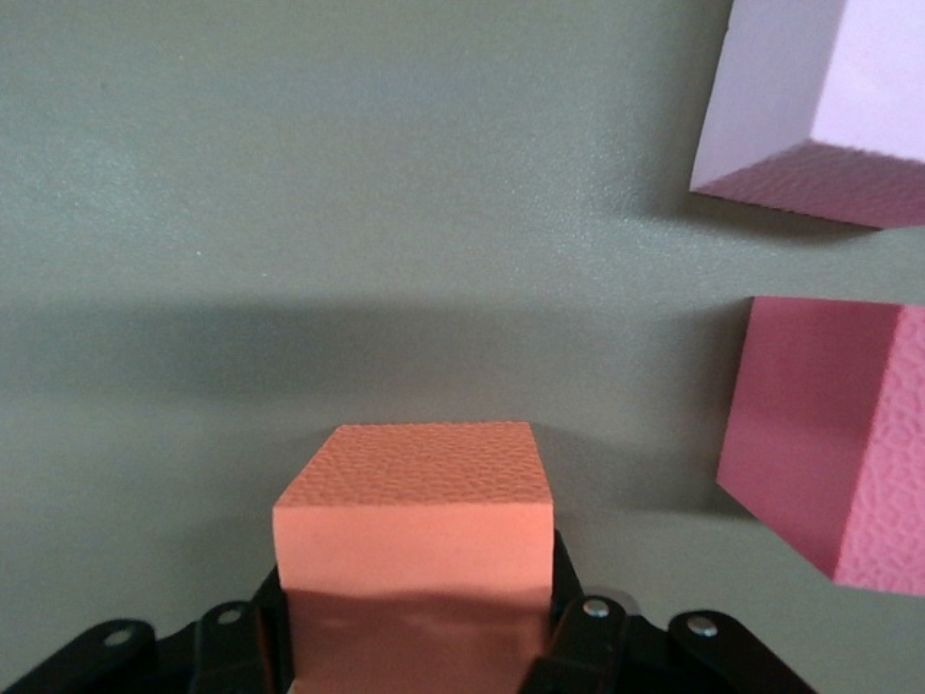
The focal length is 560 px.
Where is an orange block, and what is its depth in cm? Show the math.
Location: (412, 528)
Edge pixels: (278, 558), (551, 558)
Apparent span = 551 - 278 = 273 px
Actual span ≈ 5.8 cm
Depth = focal length * actual span / apparent span = 560 * 5.8 / 273 = 11.9 cm
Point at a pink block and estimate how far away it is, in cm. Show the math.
Location: (824, 448)
Edge pixels: (821, 300), (821, 570)
Apparent span = 570 - 300 = 270 px
Actual span ≈ 5.9 cm
Depth = focal length * actual span / apparent span = 560 * 5.9 / 270 = 12.2 cm
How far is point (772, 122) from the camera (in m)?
0.116
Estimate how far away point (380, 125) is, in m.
0.161
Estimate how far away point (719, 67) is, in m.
0.154
